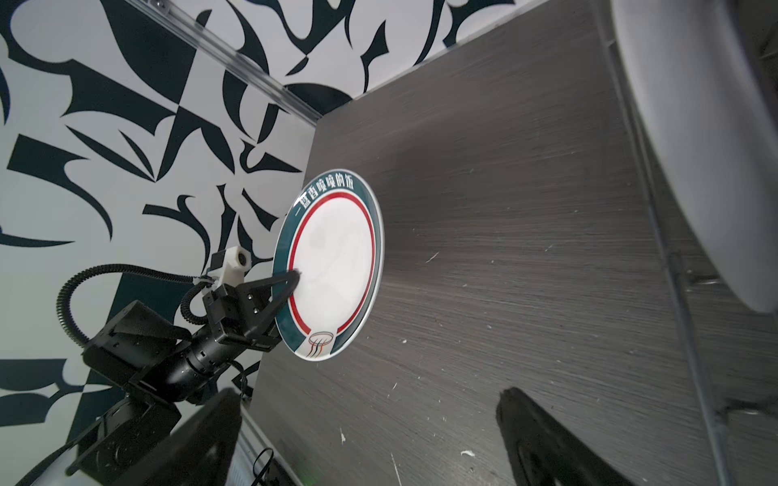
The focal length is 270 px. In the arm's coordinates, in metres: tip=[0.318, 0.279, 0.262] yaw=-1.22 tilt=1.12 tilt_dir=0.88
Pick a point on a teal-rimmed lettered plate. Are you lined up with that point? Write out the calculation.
Teal-rimmed lettered plate: pixel (330, 238)
Where the gripper would land if lowered vertically: (558, 384)
Error right in the picture ≈ -0.175 m
Error up in the picture ≈ 0.154 m
Picture right, in the arm's axes = (cos(yaw), sin(yaw)) = (cos(-1.22), sin(-1.22)) = (0.344, -0.939)
Picture up, in the arm's axes = (-sin(yaw), cos(yaw)) = (0.939, 0.344)
Move = error right · picture right + error up · picture up = -0.175 · (0.344, -0.939) + 0.154 · (0.939, 0.344) = (0.084, 0.217) m
New position = tip + move = (0.318, 0.279) + (0.084, 0.217) = (0.402, 0.496) m
Length of the move = √(0.084² + 0.217²) = 0.233 m
Lined up (within 0.02 m)? 0.233 ≥ 0.02, so no
